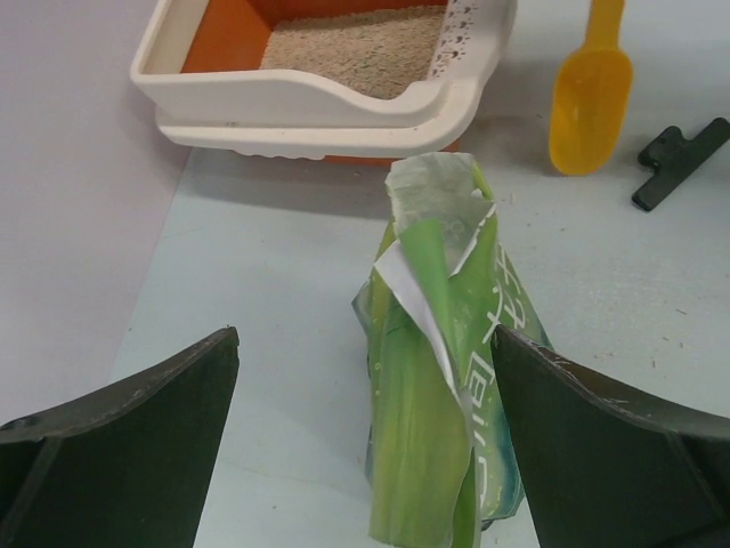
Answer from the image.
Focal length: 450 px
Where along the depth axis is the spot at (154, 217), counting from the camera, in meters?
0.610 m, roughly.
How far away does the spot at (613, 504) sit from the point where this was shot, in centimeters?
7.7 cm from the camera.
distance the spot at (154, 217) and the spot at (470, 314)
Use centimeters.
approx 52.1 cm
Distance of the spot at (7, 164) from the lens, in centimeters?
Approximately 44.6 cm.
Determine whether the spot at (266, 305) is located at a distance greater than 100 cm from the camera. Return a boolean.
False
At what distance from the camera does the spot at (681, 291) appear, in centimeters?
Somewhere near 37.8 cm.
